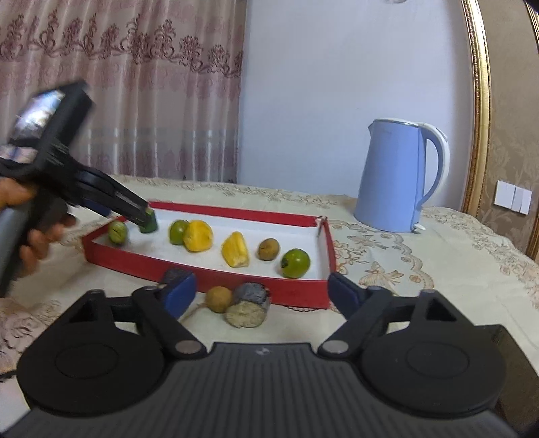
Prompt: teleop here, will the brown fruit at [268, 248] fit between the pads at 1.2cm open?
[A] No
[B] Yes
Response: [A] No

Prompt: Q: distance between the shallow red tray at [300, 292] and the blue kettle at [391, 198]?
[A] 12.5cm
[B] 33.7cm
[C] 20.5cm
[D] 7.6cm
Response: [B] 33.7cm

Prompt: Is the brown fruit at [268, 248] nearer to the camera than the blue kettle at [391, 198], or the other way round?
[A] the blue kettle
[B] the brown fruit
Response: [B] the brown fruit

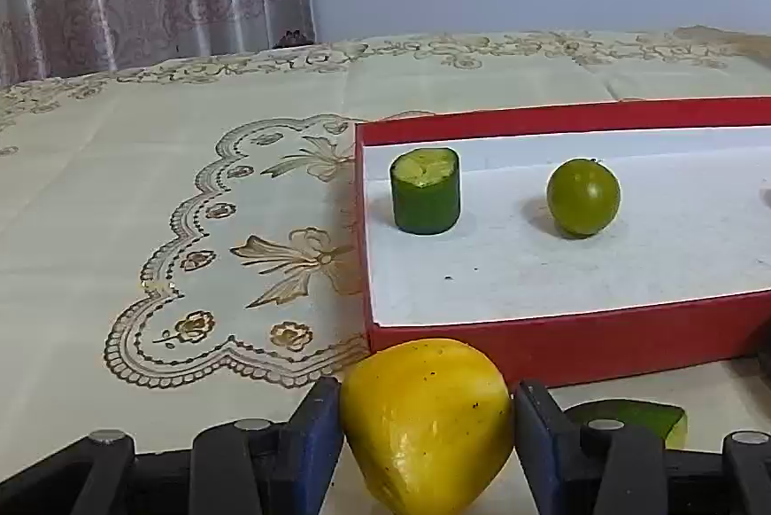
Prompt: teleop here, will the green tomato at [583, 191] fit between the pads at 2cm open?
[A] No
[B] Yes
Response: [A] No

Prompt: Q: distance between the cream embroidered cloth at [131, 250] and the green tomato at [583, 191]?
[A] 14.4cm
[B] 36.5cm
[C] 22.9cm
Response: [C] 22.9cm

